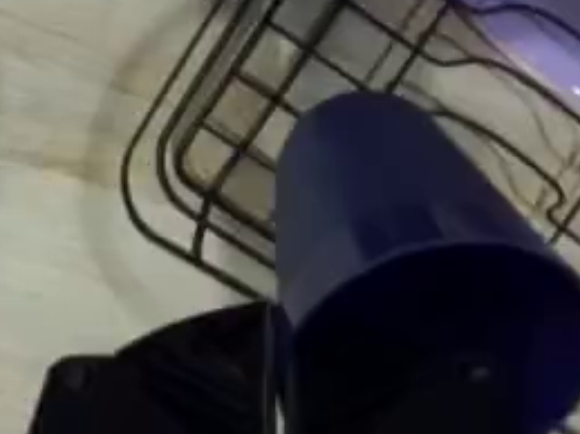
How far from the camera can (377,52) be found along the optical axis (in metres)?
0.394

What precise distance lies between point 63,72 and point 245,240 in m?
0.115

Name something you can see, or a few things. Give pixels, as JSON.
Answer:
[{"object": "dark navy-purple cup", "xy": [413, 244]}, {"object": "rack", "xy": [211, 74]}]

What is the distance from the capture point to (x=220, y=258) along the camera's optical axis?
400 millimetres

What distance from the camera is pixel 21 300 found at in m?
0.392

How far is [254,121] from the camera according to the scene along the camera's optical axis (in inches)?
15.41

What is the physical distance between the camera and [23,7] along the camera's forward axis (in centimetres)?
37.3

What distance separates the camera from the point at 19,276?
0.390 metres

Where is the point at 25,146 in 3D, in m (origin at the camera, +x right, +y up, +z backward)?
(-0.124, 0.033, -0.382)

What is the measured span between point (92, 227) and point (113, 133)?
46 millimetres

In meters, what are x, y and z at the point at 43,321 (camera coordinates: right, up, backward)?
(-0.120, -0.051, -0.394)

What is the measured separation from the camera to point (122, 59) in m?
0.381

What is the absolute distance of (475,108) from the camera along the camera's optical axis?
403 millimetres

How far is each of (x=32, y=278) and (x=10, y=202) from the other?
0.038m
